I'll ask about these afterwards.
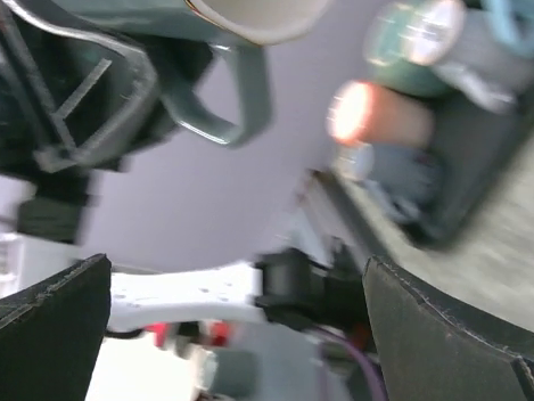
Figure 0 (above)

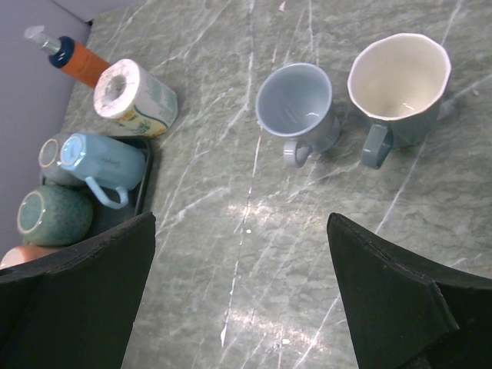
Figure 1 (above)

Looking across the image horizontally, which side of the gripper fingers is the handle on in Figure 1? Right.
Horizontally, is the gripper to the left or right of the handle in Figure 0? Left.
